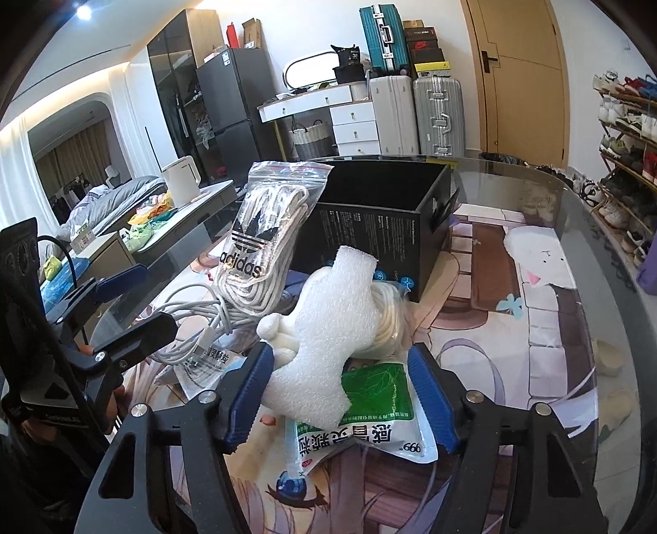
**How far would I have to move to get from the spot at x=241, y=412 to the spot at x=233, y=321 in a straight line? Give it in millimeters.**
111mm

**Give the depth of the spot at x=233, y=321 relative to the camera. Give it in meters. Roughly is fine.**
0.17m

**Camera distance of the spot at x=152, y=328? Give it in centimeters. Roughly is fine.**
10cm

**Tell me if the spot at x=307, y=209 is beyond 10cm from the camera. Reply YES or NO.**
YES

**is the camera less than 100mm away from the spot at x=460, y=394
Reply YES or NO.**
YES

